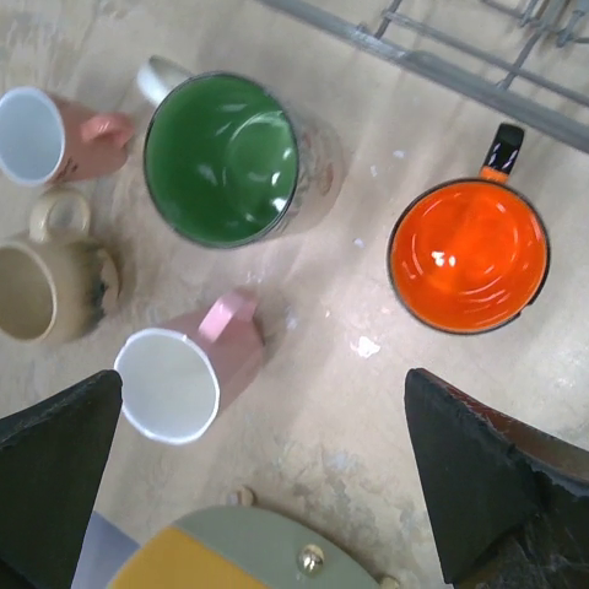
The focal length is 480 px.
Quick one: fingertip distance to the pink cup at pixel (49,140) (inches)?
12.4 inches
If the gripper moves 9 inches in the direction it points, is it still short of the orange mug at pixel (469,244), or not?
no
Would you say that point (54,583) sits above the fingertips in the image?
no
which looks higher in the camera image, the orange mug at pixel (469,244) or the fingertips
the orange mug at pixel (469,244)
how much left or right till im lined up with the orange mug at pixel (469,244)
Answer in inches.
5.4 inches to the right
